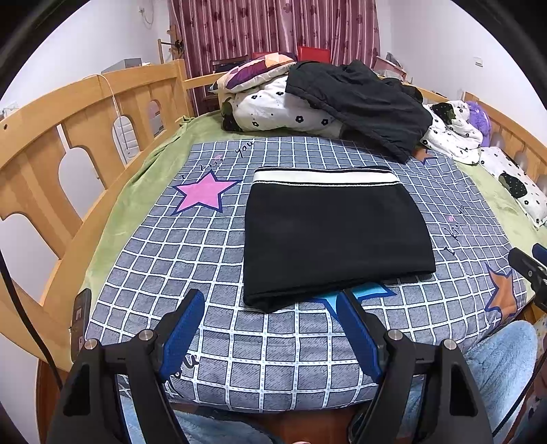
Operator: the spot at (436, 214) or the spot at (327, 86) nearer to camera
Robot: The spot at (436, 214)
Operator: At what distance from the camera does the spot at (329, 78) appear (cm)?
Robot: 55.0 centimetres
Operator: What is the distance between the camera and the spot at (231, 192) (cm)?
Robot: 49.0 centimetres
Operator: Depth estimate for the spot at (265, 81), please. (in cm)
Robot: 66.3 centimetres
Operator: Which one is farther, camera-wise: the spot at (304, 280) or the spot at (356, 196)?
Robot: The spot at (356, 196)
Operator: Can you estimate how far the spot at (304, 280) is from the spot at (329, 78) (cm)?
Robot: 68.4 centimetres
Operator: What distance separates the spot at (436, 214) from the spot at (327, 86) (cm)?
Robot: 51.3 centimetres
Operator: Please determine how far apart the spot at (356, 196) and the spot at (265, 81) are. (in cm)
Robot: 63.2 centimetres
